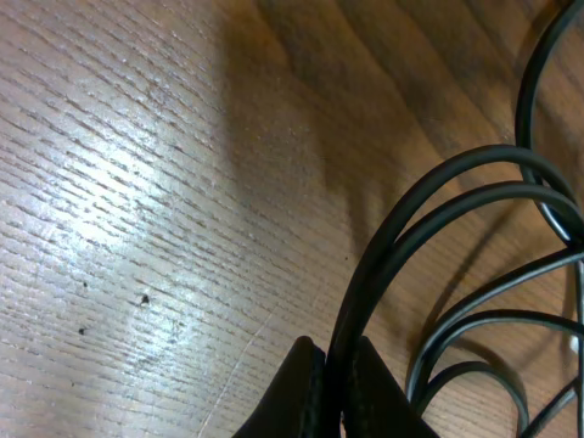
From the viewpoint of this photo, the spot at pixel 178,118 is 0.108 meters away.
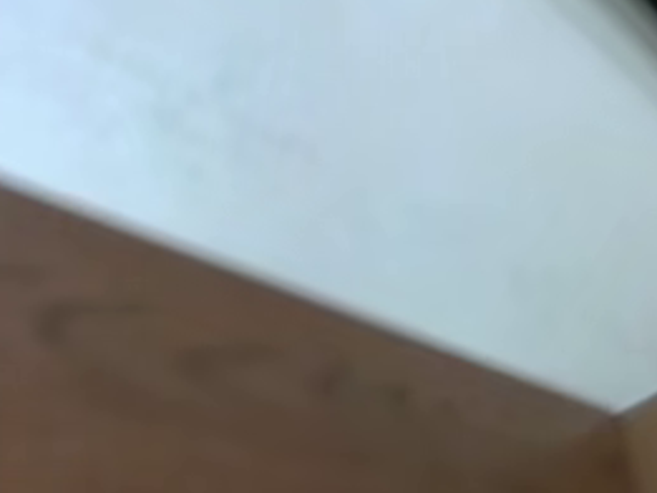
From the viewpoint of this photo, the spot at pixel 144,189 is 0.646 meters away.
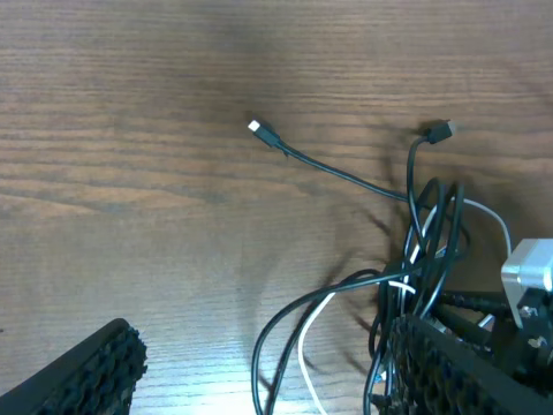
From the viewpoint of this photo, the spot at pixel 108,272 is 0.288 meters away.
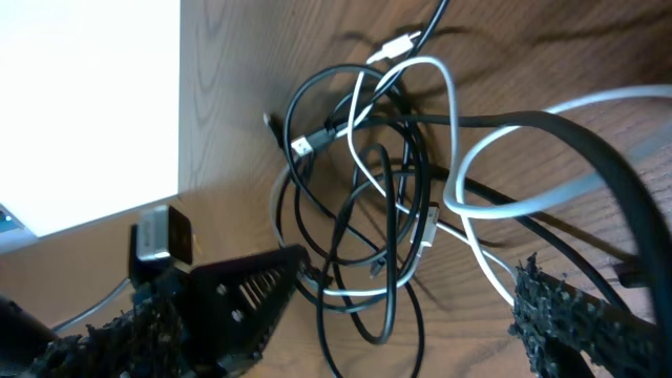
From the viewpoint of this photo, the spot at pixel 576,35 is 0.132 meters away.
